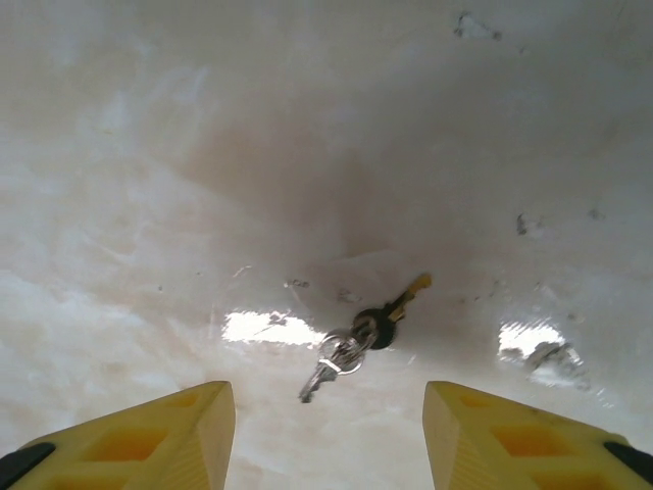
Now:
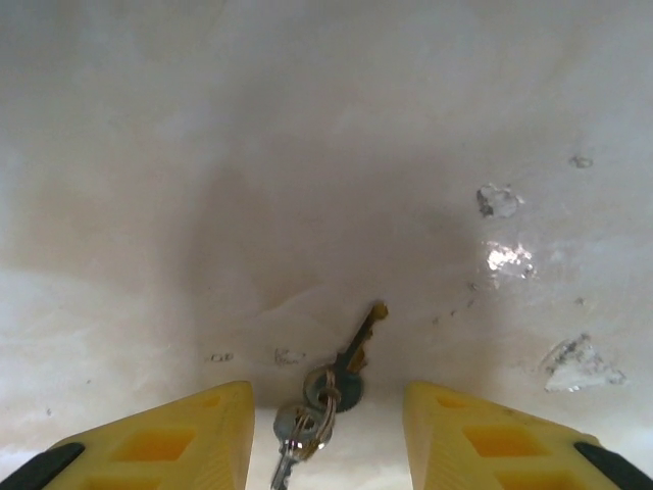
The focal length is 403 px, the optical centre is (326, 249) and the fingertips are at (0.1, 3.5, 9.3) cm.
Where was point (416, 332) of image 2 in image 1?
[446, 305]
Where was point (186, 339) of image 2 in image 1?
[279, 261]
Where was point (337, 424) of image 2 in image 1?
[366, 359]
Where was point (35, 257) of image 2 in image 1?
[200, 173]
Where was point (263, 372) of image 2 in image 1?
[327, 303]
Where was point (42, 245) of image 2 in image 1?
[209, 166]
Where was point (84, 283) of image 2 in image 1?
[225, 200]
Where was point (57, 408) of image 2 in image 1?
[167, 287]
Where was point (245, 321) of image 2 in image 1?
[327, 261]
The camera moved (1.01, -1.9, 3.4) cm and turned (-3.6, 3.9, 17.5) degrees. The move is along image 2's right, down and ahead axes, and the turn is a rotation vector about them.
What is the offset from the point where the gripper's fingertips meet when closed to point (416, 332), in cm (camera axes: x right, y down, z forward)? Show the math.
Same point in image 1: (446, 305)
Lens distortion: small
Without the rotation = (446, 305) rotated by (3.6, -3.9, -17.5) degrees = (424, 245)
Disparity in y = 245 − 332 = -87 px
Pixels from centre = 245 − 249 = -4 px
Depth = (focal length × move down − pixels from centre × move ahead) ÷ disparity = (403 × (-1.9) − (-4) × 3.4) ÷ (-87) = (-765.7 − (-13.6)) ÷ (-87) = -752.1 ÷ (-87) = 8.6 cm
Right of the camera = (x − centre x) × depth ÷ focal length = (416 − 326) × 8.6 ÷ 403 = 1.9 cm
Down from the camera = (y − centre y) × depth ÷ focal length = (332 − 249) × 8.6 ÷ 403 = 1.8 cm
Offset = (right, down, depth) − fingertips = (1.9, 1.8, 8.6) − (0.1, 3.5, 9.3) = (1.8, -1.7, -0.7) cm
If I closed now, would that point be between the fingertips? no
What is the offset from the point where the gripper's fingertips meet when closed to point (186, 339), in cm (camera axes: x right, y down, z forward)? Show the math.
Same point in image 1: (279, 261)
Lens distortion: small
Without the rotation = (279, 261) rotated by (3.6, -3.9, -17.5) degrees = (253, 254)
Disparity in y = 254 − 339 = -85 px
Pixels from centre = 254 − 249 = 5 px
Depth = (focal length × move down − pixels from centre × move ahead) ÷ disparity = (403 × (-1.9) − 5 × 3.4) ÷ (-85) = (-765.7 − 17) ÷ (-85) = -782.7 ÷ (-85) = 9.2 cm
Right of the camera = (x − centre x) × depth ÷ focal length = (186 − 326) × 9.2 ÷ 403 = -3.2 cm
Down from the camera = (y − centre y) × depth ÷ focal length = (339 − 249) × 9.2 ÷ 403 = 2.1 cm
Offset = (right, down, depth) − fingertips = (-3.2, 2.1, 9.2) − (0.1, 3.5, 9.3) = (-3.3, -1.4, -0.1) cm
If I closed now, would that point be between the fingertips? maybe
